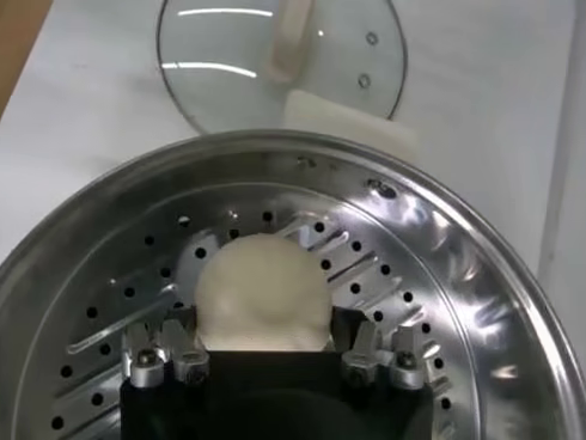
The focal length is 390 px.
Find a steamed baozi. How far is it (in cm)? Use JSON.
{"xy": [258, 293], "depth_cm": 22.5}
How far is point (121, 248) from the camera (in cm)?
24.4
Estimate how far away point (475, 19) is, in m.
0.479
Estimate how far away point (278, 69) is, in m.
0.411
